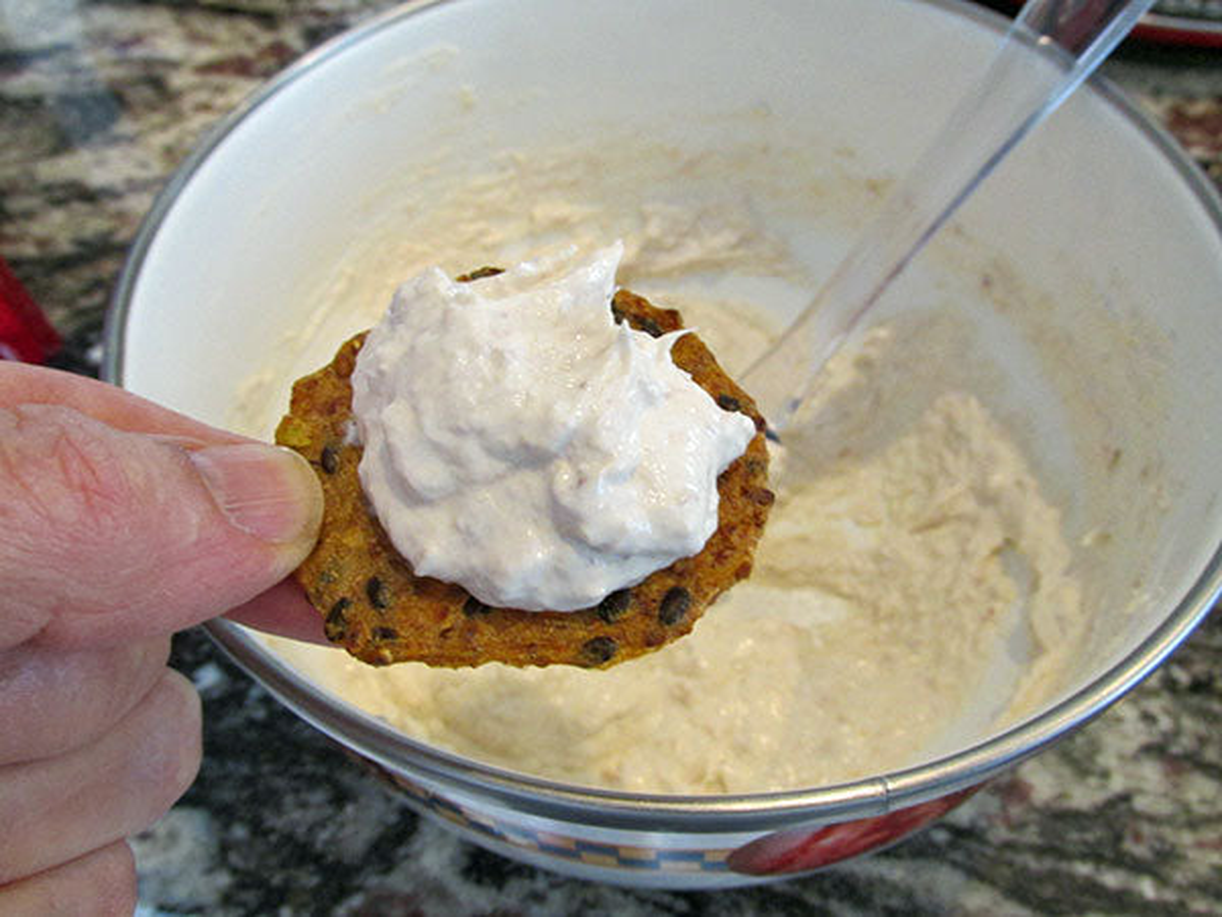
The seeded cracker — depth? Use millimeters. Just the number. 151
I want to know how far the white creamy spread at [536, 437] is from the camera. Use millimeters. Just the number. 146
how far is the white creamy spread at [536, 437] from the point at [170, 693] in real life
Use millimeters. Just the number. 58
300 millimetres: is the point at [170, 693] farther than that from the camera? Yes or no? no
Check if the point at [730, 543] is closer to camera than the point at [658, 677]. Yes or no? yes
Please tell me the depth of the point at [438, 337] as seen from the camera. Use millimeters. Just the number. 152
